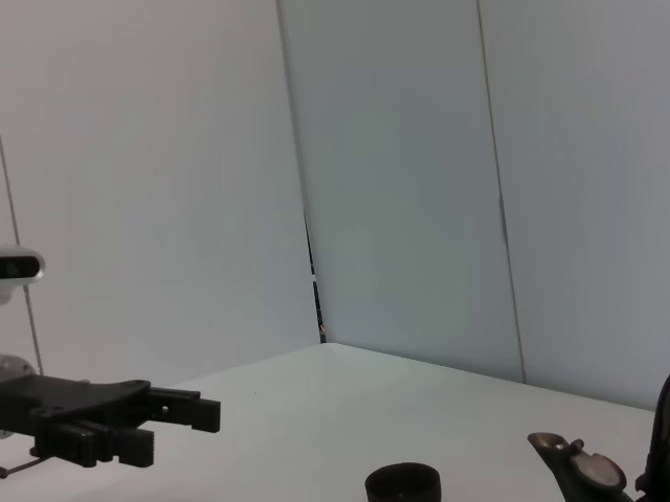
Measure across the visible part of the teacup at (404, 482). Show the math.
True size ~ 5.3 cm
Edge pixels: (365, 482), (440, 482)
Size in the image = 440 - 365 = 75 px
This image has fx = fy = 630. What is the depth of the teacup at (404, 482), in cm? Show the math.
Depth = focal length * true size / size in the image = 630 * 5.3 / 75 = 44.5 cm
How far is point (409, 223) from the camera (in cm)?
79.6
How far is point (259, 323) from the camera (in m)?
0.948
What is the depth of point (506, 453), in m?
0.522
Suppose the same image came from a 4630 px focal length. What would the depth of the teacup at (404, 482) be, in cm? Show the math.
Depth = focal length * true size / size in the image = 4630 * 5.3 / 75 = 327.2 cm
